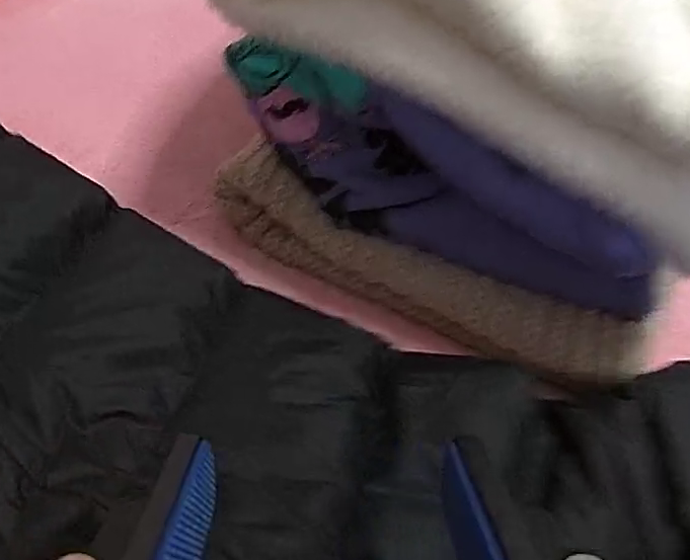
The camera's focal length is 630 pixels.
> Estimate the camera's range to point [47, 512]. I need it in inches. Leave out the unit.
7.3
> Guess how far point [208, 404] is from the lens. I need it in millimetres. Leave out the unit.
221
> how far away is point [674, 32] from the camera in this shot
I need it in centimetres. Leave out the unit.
19.2
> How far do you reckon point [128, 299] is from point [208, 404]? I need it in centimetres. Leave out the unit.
6.6
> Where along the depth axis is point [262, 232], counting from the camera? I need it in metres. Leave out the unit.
0.327
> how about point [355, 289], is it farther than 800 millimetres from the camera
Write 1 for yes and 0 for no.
0
